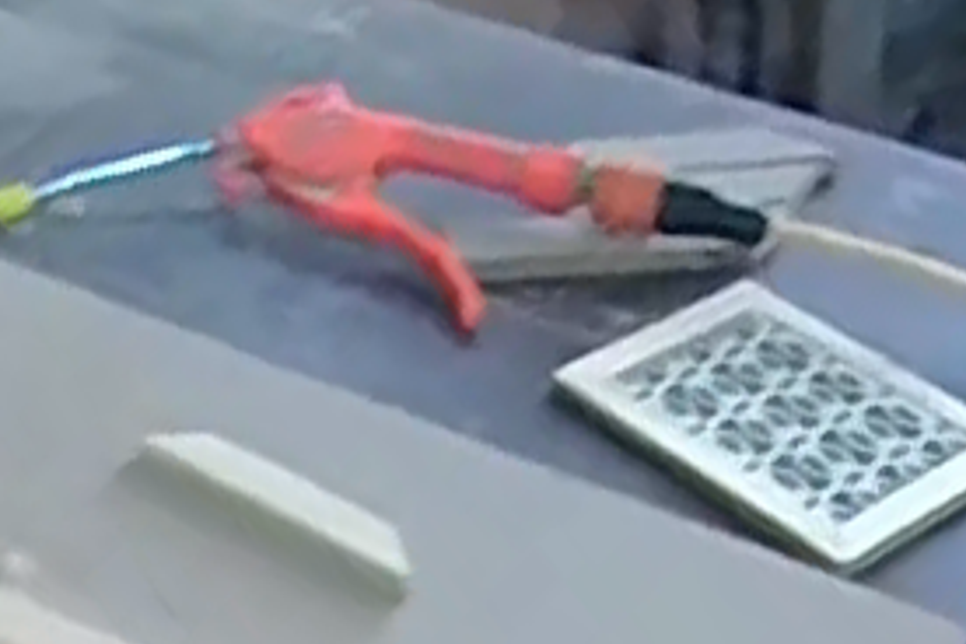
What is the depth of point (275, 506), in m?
0.639
